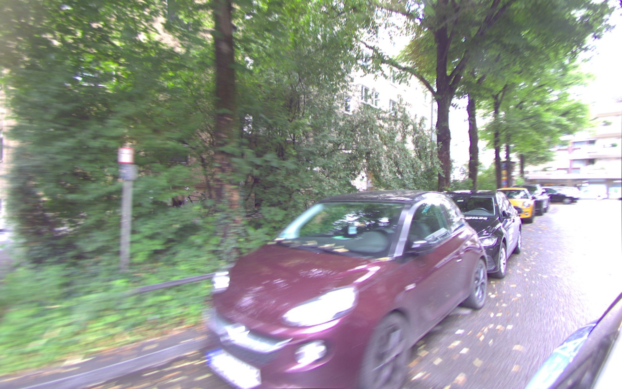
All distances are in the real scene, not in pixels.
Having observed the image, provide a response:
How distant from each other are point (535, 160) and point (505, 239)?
44196 millimetres

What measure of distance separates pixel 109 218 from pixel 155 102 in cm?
181

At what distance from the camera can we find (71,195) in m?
4.08

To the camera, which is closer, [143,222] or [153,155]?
[143,222]

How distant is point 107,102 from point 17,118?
151cm

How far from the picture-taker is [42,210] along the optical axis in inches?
184

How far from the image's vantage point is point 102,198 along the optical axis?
16.0 ft

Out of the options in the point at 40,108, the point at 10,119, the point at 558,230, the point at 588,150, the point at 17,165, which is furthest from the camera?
the point at 588,150

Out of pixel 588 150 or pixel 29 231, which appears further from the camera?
pixel 588 150

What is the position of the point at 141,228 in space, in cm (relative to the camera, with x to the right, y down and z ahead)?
(-248, 54, 482)

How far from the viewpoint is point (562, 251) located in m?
7.35

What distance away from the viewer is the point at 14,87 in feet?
17.9

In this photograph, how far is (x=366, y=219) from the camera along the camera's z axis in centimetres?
439

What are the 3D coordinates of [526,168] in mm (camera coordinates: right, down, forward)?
(27640, -2715, 40481)

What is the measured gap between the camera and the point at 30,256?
4.44 metres

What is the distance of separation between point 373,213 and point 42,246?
4568 mm

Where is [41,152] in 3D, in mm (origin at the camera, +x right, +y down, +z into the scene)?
(-3613, -498, 4380)

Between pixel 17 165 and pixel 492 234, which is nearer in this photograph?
pixel 17 165

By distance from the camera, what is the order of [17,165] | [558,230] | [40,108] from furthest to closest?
[558,230], [40,108], [17,165]

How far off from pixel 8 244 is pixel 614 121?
2325 inches

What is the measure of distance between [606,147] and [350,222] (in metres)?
54.9

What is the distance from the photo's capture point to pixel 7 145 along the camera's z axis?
458 centimetres

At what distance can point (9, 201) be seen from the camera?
4103 mm
